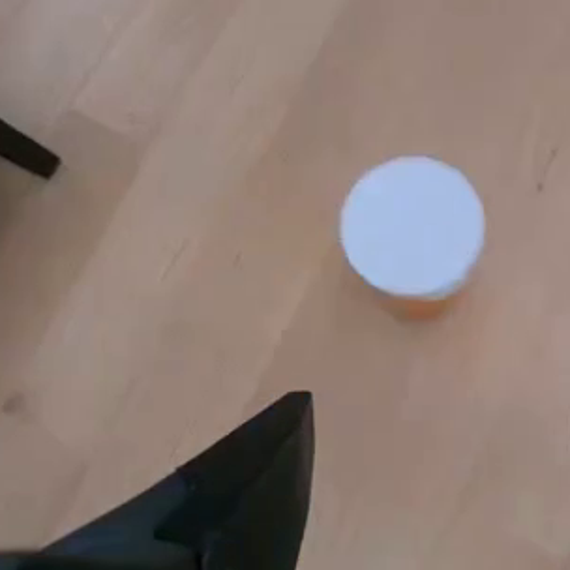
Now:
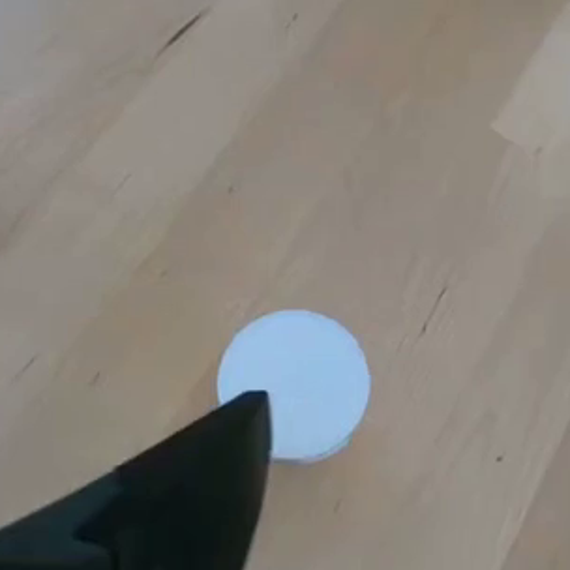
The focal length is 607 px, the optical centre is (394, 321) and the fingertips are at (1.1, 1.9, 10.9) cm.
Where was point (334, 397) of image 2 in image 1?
[450, 232]
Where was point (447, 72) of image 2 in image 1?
out of view
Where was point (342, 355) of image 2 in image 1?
[453, 191]
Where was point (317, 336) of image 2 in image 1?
[430, 177]
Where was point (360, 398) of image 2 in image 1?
[476, 232]
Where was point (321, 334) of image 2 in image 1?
[433, 175]
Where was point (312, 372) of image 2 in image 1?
[427, 211]
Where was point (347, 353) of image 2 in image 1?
[458, 189]
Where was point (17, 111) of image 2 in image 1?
[143, 27]
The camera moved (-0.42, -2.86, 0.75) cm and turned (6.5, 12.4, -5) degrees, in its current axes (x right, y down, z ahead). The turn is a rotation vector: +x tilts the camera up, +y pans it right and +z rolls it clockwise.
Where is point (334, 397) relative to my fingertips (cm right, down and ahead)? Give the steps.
Same point in image 1: (450, 232)
Lens distortion: small
Corrected for the turn = (450, 232) rotated by (-6.5, -12.4, 5) degrees = (323, 301)
Parallax in y = 301 − 397 = -96 px
Pixels from centre = 301 − 321 = -20 px
Depth = (focal length × move down − pixels from centre × move ahead) / parallax = (607 × (-2.86) − (-20) × 0.75) / (-96) = (-1736.02 − (-15)) / (-96) = -1721.02 / (-96) = 17.9 cm
Right of the camera = (x − centre x) × depth / focal length = (334 − 394) × 17.9 / 607 = -1.8 cm
Down from the camera = (y − centre y) × depth / focal length = (397 − 321) × 17.9 / 607 = 2.2 cm
Offset = (right, down, depth) − fingertips = (-1.8, 2.2, 17.9) − (1.1, 1.9, 10.9) = (-2.9, 0.3, 7.0) cm
Between the fingers? no
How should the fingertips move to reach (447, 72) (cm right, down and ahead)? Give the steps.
Same point in image 1: out of view, so can't triangulate
Depth by eye ≈ 29.6 cm
Right of the camera = (x − centre x) × depth / focal length = (447 − 394) × 29.6 / 607 = 2.6 cm
Down from the camera = (y − centre y) × depth / focal length = (72 − 321) × 29.6 / 607 = -12.1 cm
Offset = (right, down, depth) − fingertips = (2.6, -12.1, 29.6) − (1.1, 1.9, 10.9) = (1.5, -14.0, 18.7) cm
Between the fingers? no
